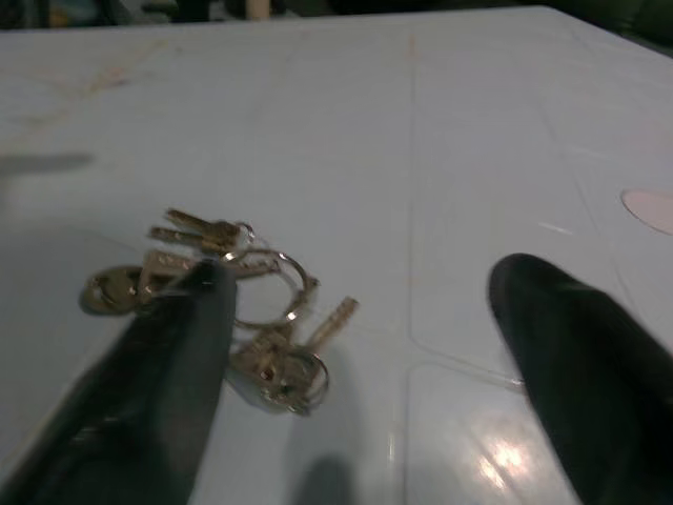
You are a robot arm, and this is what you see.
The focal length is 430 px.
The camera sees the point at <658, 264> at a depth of 9.3 in.
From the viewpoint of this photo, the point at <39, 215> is 7.6 in away.
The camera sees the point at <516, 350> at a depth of 3.6 in.
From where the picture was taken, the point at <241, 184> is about 9.1 in away.
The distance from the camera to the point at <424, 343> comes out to 6.8 in.
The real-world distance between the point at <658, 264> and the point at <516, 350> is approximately 8.1 in.
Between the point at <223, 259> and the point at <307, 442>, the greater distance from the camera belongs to the point at <223, 259>.
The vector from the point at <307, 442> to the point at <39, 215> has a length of 6.2 in.
